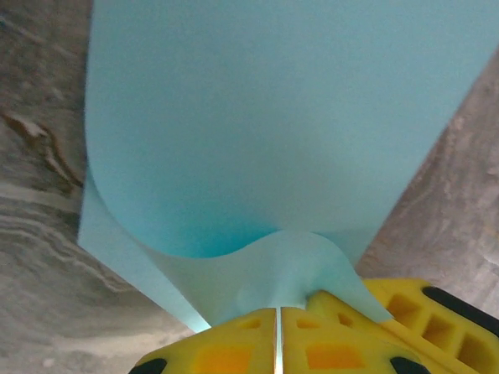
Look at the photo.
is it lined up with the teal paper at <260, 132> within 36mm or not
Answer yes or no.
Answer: No
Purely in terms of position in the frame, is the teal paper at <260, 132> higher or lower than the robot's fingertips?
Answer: Higher
